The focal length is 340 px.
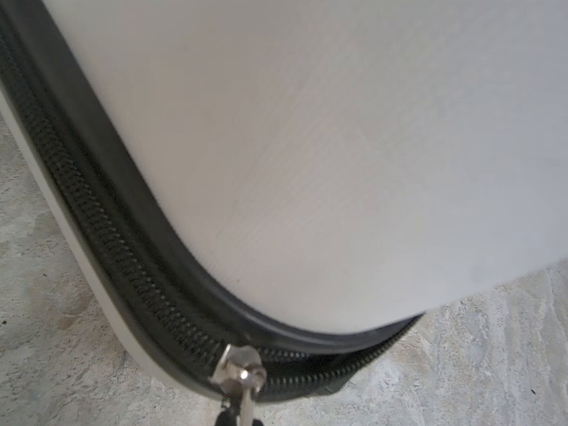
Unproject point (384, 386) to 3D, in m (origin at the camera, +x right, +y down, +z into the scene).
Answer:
(0.064, 0.107, 0.234)

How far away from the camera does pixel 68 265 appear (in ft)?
0.556

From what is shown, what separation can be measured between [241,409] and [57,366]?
11.8cm

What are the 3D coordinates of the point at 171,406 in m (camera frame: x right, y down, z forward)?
(-0.057, 0.092, 0.164)

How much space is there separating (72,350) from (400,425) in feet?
0.659

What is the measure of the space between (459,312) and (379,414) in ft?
0.406

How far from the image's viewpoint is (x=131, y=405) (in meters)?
0.155

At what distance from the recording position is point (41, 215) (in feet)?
0.571

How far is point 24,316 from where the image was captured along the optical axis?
150 mm

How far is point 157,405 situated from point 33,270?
3.56 inches

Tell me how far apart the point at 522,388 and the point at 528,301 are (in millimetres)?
89

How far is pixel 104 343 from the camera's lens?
16.1 centimetres

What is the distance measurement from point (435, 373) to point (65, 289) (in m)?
0.252

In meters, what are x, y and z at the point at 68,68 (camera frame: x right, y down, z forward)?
(-0.055, -0.034, 0.083)

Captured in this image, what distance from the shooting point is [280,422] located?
0.188 meters

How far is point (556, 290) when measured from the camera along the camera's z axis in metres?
0.392

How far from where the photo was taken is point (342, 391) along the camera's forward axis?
0.217 metres

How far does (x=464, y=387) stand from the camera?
0.269 metres
